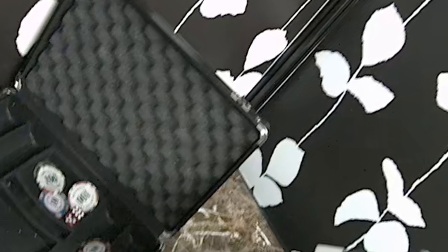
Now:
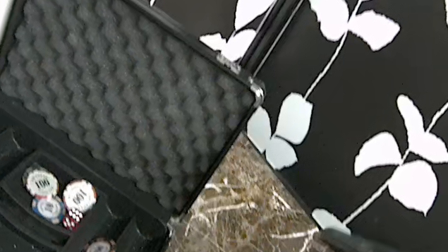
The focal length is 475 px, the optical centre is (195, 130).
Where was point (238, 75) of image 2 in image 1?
[247, 112]
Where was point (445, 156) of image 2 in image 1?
[419, 221]
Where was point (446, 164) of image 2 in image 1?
[419, 228]
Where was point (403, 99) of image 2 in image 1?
[388, 162]
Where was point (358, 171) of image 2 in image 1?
[338, 221]
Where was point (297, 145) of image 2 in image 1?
[284, 187]
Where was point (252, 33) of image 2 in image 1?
[258, 76]
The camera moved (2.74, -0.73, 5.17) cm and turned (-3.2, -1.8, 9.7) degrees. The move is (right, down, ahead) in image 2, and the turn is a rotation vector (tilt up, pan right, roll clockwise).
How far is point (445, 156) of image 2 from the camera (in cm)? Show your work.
In image 1: (419, 221)
Lens distortion: small, but non-square pixels can throw off triangulation
Depth by eye ≈ 74.1 cm
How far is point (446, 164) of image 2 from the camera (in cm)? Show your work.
In image 1: (419, 228)
Lens distortion: small, but non-square pixels can throw off triangulation
Depth by eye ≈ 74.0 cm
